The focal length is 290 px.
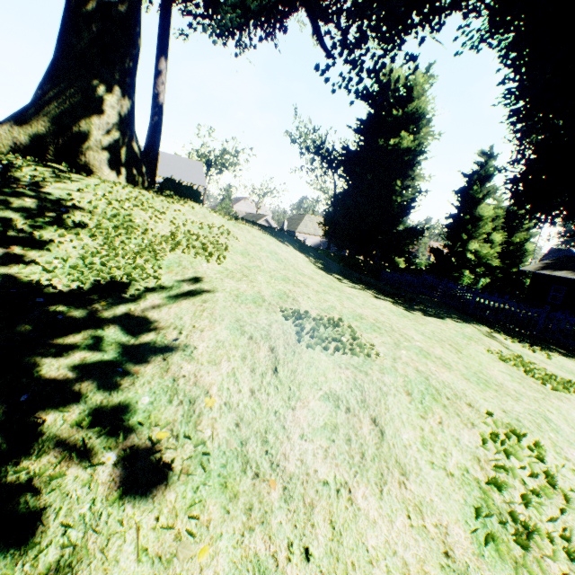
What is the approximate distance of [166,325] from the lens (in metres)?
3.95

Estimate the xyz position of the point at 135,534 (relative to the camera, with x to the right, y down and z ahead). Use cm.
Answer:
(-101, 163, 190)

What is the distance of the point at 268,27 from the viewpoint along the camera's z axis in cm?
1521

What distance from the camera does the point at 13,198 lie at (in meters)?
5.91

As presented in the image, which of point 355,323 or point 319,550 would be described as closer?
point 319,550

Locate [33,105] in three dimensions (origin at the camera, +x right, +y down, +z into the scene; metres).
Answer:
(-7.24, -5.19, 8.20)

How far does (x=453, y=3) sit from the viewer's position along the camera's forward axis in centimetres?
1302

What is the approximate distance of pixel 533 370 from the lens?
543cm

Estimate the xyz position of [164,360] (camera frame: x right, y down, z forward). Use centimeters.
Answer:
(-138, 82, 323)

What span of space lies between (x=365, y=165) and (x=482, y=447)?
37.2 m

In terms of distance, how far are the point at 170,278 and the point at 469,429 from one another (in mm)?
4846

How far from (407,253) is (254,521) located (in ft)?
128

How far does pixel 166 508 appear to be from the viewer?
6.77 feet

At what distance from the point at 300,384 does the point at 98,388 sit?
2060 millimetres

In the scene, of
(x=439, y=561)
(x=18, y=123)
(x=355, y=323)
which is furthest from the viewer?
(x=18, y=123)

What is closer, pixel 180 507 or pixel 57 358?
pixel 180 507

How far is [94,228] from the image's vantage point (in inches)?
236

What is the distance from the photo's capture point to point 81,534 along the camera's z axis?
188cm

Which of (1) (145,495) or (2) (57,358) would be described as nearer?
(1) (145,495)

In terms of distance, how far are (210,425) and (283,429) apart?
0.71 m

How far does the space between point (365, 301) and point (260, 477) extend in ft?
17.6

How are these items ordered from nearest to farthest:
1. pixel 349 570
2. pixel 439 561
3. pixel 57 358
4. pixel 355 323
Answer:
pixel 349 570
pixel 439 561
pixel 57 358
pixel 355 323

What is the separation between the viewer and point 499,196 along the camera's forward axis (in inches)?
1422
